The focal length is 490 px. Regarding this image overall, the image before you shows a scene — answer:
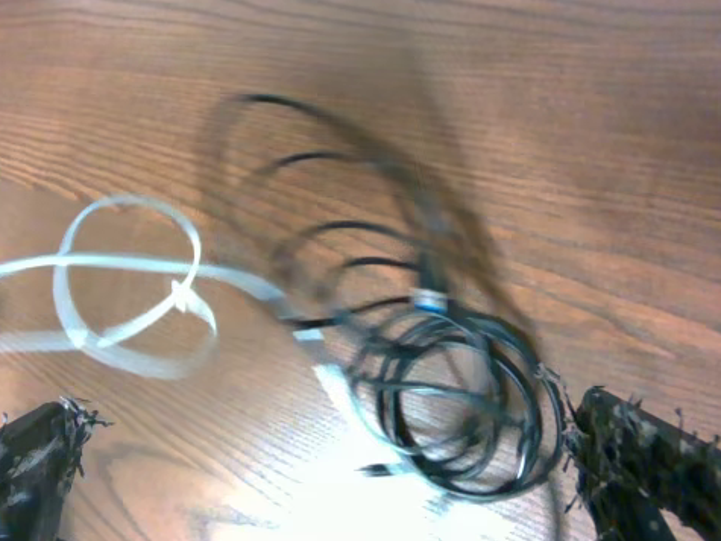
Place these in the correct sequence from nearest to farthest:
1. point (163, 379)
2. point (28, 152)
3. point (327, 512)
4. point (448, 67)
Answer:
1. point (327, 512)
2. point (448, 67)
3. point (163, 379)
4. point (28, 152)

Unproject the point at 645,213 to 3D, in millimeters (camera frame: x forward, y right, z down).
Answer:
(308, 168, -34)

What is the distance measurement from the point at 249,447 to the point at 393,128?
0.862 ft

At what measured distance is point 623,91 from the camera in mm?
325

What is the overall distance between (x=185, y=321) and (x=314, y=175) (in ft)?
0.533

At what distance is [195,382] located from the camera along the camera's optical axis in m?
0.390

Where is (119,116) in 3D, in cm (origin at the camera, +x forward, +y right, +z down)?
(47.5, -24.4, -15.6)

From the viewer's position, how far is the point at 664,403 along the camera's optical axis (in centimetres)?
28.8

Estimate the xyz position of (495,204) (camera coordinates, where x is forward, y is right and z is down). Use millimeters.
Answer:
(338, 89, -44)

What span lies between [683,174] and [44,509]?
34.6 centimetres

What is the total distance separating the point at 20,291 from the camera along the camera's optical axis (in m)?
0.480

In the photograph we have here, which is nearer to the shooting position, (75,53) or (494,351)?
(494,351)

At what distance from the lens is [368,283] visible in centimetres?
35.7

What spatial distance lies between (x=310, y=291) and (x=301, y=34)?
22.3 centimetres

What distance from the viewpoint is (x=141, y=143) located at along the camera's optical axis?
45.7 cm

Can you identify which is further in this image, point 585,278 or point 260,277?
point 260,277

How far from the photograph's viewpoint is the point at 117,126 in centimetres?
47.3

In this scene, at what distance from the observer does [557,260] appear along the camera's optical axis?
1.048 feet

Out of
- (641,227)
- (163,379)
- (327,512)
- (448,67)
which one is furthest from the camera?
(163,379)

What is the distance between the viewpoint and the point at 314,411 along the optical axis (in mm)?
353

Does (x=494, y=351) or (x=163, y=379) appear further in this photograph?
(x=163, y=379)

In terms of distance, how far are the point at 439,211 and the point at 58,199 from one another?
15.52 inches

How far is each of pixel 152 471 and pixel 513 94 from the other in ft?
1.307
